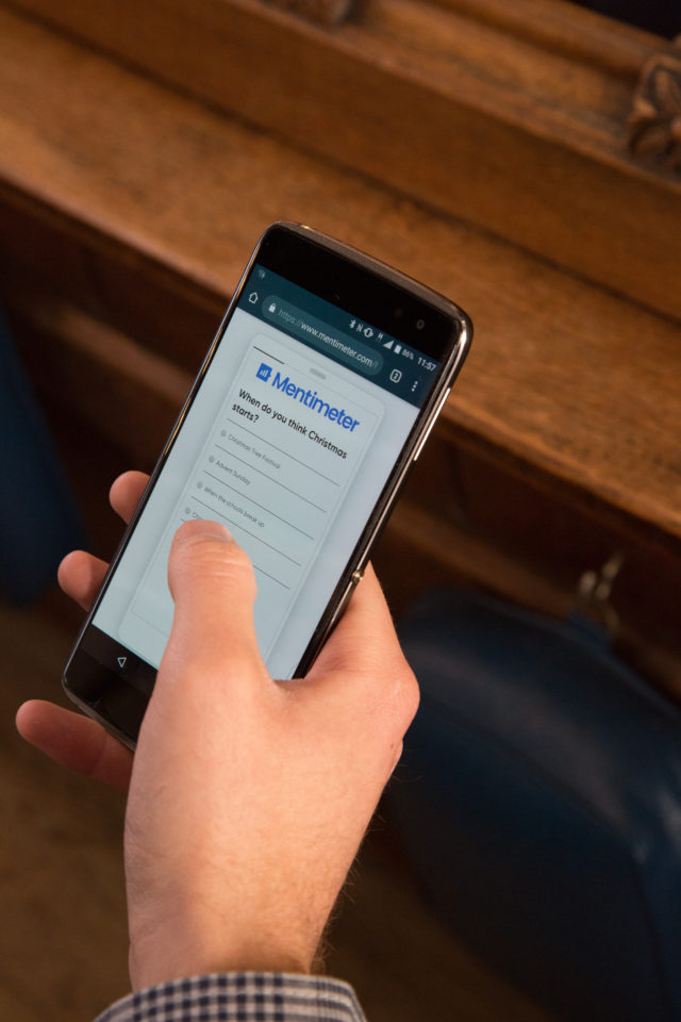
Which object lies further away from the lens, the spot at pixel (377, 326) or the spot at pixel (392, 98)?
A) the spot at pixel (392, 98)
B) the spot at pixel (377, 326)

A)

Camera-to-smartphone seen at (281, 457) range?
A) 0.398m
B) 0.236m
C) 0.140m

A)

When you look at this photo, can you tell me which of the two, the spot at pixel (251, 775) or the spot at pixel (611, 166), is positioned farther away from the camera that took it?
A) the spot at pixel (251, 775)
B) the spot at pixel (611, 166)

B)

